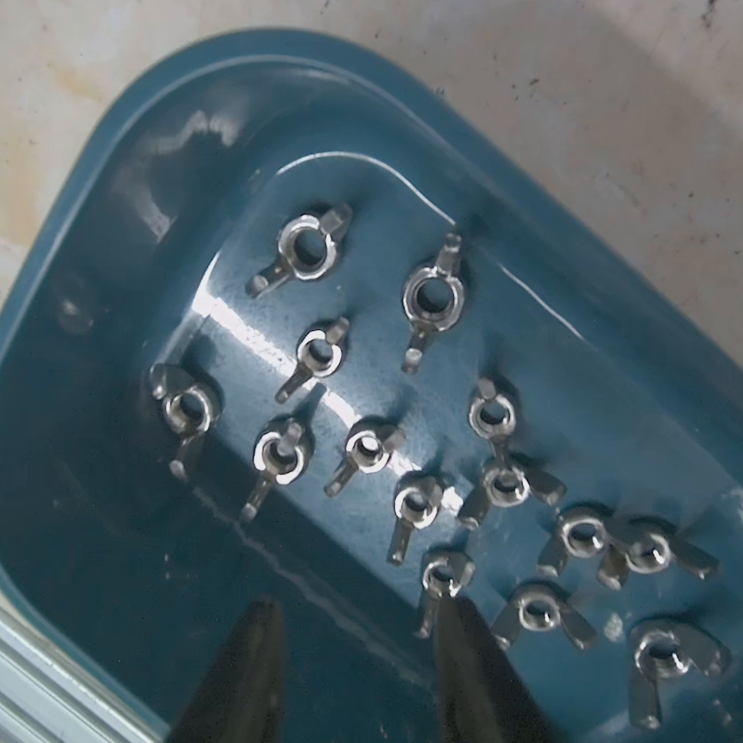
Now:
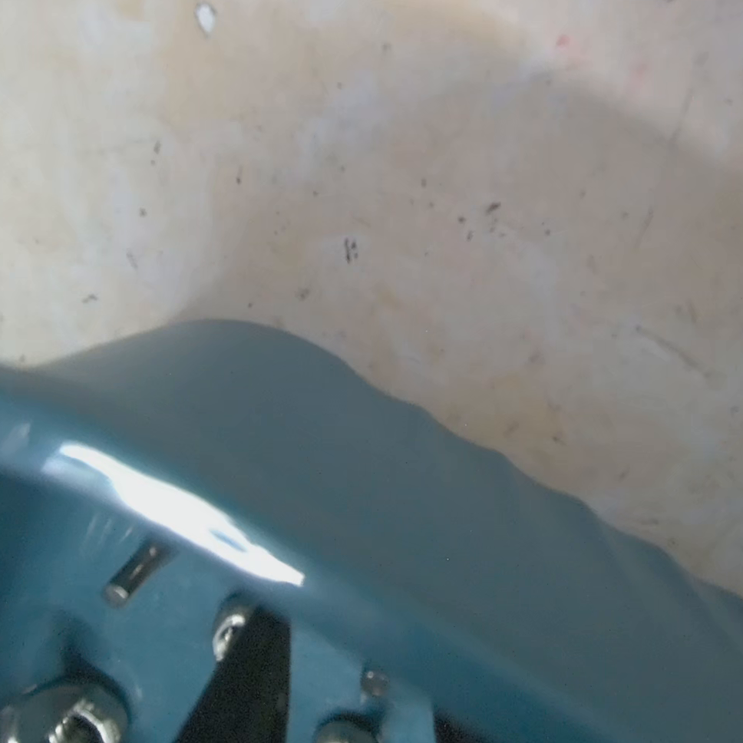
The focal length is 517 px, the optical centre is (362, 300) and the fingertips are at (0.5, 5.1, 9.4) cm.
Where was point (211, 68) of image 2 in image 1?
out of view
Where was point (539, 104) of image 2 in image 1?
[575, 19]
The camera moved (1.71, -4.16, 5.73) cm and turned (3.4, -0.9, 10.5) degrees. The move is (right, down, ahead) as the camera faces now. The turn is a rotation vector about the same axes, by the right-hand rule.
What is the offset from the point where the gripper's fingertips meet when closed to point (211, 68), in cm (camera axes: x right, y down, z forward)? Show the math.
In image 1: out of view, so can't triangulate
Depth by eye ≈ 9.3 cm
Right of the camera ≈ -2.7 cm
Down from the camera ≈ -3.9 cm
Offset = (right, down, depth) − fingertips = (-2.7, -3.9, 9.3) − (0.5, 5.1, 9.4) = (-3.2, -9.0, -0.1) cm
Would the fingertips close on that exact spot? no
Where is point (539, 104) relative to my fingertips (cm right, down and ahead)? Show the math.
In image 1: (575, 19)
Lens distortion: small, but non-square pixels can throw off triangulation
Depth by eye ≈ 8.5 cm
Right of the camera ≈ 2.9 cm
Down from the camera ≈ -3.0 cm
Offset = (right, down, depth) − fingertips = (2.9, -3.0, 8.5) − (0.5, 5.1, 9.4) = (2.4, -8.1, -0.9) cm
Would the fingertips close on that exact spot? no
